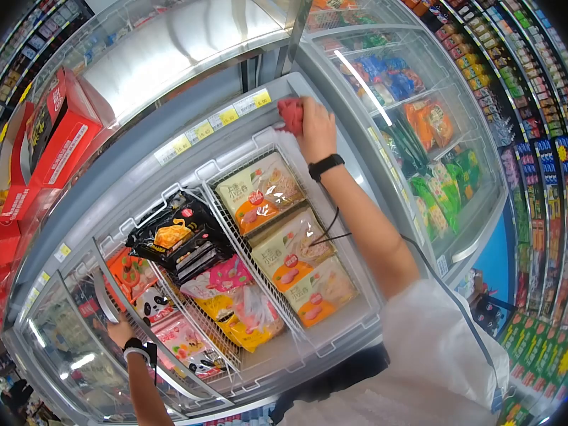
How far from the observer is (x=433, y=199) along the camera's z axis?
0.67 metres

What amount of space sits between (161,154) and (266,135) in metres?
0.28

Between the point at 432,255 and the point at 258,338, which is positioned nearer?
the point at 432,255

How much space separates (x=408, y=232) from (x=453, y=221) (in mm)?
335

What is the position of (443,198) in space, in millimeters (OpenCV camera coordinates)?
(597, -61, 658)

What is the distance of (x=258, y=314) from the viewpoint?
69.7cm

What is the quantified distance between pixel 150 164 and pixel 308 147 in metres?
0.35

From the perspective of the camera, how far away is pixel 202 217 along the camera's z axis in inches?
24.53

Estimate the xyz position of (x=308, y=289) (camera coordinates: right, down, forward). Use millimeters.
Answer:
(90, 282, 775)

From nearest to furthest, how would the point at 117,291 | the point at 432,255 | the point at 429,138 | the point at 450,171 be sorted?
the point at 117,291 → the point at 432,255 → the point at 450,171 → the point at 429,138

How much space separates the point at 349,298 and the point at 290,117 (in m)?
0.68

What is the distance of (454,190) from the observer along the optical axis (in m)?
0.71

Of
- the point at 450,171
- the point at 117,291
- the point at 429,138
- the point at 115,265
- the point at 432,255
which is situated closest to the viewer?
the point at 117,291

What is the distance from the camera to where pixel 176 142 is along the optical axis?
0.42 meters

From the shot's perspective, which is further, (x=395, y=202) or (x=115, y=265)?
(x=115, y=265)

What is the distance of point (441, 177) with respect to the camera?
71.4 cm

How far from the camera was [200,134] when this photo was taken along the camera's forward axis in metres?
0.43

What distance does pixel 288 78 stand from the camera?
44.4 centimetres

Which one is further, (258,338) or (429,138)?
(429,138)

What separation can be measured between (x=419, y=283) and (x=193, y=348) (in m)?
0.77

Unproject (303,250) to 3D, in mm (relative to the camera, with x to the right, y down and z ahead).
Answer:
(65, 125, 724)

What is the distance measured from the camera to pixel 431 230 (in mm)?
673

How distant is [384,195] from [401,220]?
8.1cm
